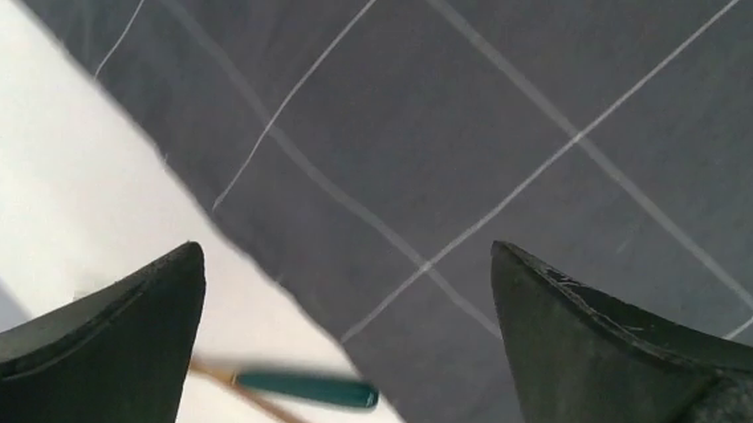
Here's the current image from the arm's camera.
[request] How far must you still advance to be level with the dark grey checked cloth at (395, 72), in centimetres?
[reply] 9.7
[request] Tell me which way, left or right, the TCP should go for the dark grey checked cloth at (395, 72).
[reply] right
